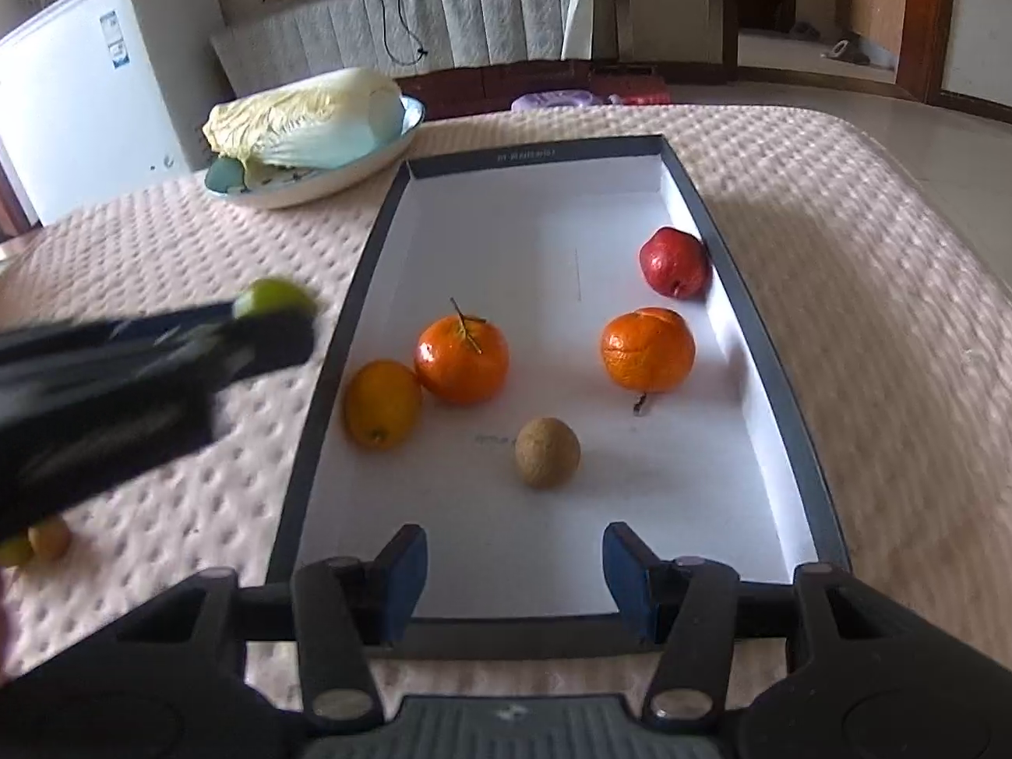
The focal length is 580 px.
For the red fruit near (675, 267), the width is 4 centimetres.
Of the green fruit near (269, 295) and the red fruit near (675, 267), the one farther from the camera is the red fruit.
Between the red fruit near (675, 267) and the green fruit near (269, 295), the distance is 19 centimetres.
